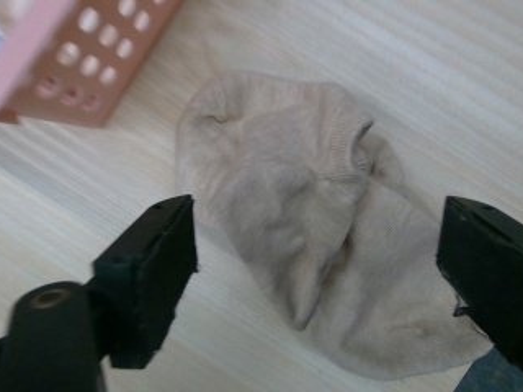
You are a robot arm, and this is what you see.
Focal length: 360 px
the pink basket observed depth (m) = 0.130
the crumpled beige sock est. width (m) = 0.096
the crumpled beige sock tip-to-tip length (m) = 0.192
